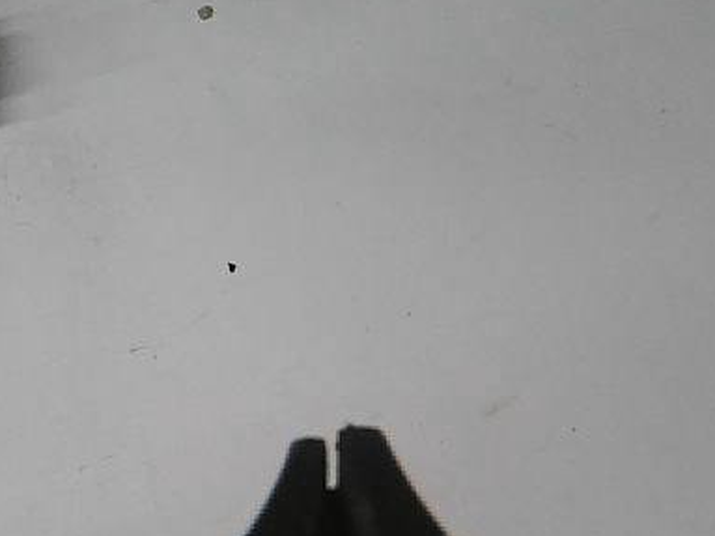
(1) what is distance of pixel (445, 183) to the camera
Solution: Relative to the camera, pixel (445, 183) sits at a depth of 45.3 centimetres.
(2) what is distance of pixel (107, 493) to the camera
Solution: Relative to the camera, pixel (107, 493) sits at a depth of 38.0 centimetres.
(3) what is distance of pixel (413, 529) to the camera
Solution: Relative to the camera, pixel (413, 529) sits at a depth of 8.8 centimetres.
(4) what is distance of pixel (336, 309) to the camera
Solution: Relative to the camera, pixel (336, 309) sits at a depth of 42.0 centimetres.
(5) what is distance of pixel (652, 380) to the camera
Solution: Relative to the camera, pixel (652, 380) sits at a depth of 39.8 centimetres.
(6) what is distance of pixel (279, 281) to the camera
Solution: Relative to the camera, pixel (279, 281) sits at a depth of 42.8 centimetres.
